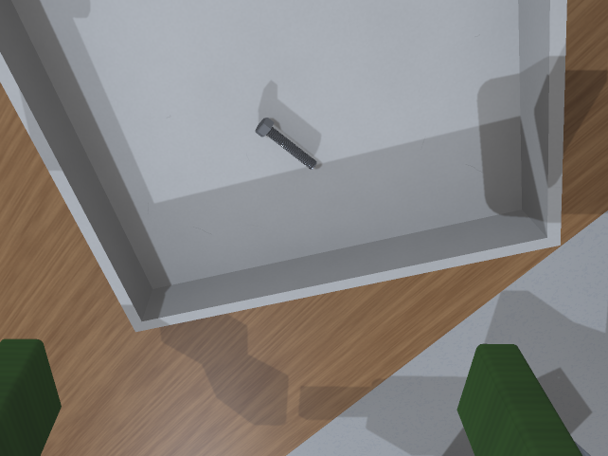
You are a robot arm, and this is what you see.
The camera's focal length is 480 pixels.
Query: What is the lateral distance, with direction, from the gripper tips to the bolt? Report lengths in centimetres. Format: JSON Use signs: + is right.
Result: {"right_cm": 0.6}
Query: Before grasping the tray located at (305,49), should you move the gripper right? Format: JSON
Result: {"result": true}
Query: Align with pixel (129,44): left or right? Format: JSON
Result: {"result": "left"}
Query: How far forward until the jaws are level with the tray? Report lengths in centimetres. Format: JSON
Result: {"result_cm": 4.0}
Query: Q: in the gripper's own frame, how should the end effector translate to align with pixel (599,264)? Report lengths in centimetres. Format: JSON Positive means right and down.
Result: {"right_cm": 11.2, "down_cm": -0.1}
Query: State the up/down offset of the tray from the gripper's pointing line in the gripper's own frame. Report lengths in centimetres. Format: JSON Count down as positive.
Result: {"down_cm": -7.2}
